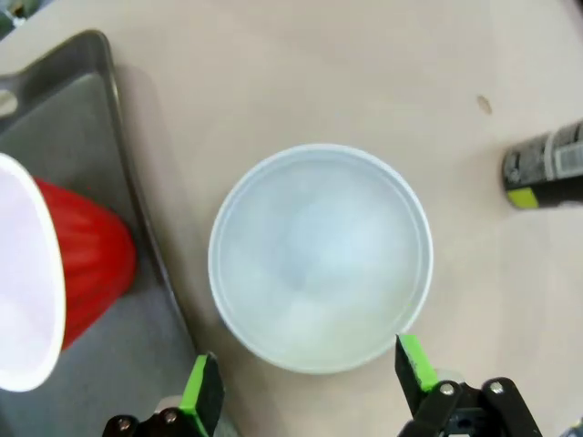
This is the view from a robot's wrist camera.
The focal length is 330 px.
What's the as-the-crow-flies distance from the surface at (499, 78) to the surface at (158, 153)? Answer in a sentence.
My estimate is 29.0 cm.
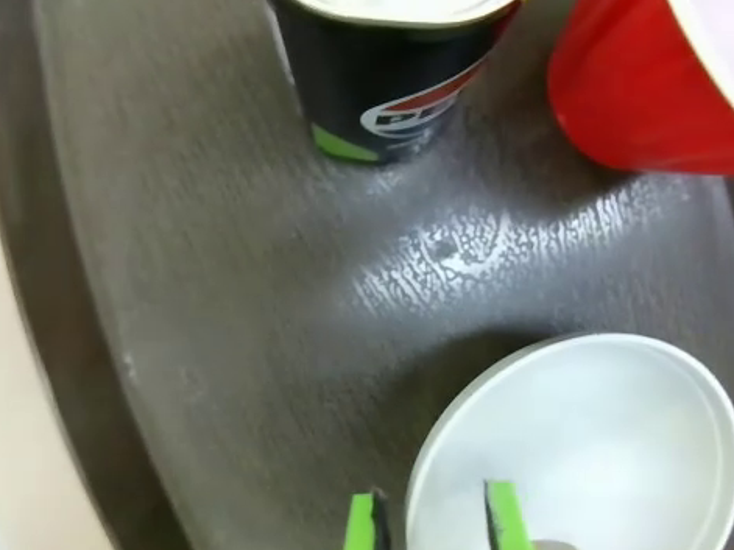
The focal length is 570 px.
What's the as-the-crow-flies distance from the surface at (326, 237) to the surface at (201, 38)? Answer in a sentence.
My estimate is 8.7 cm.
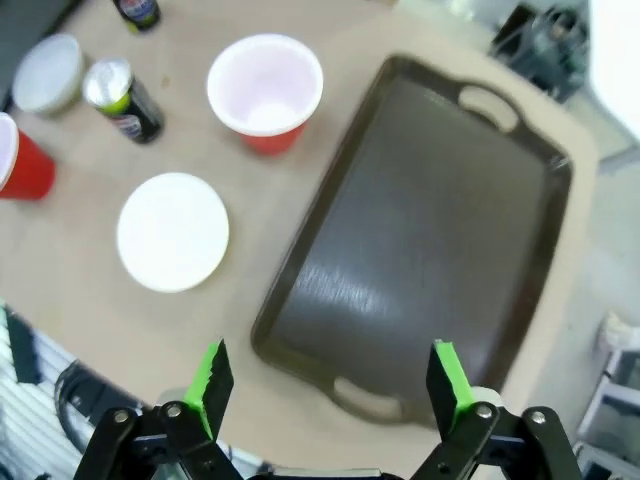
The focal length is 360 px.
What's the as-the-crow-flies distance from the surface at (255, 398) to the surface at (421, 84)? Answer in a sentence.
My estimate is 41.3 cm.
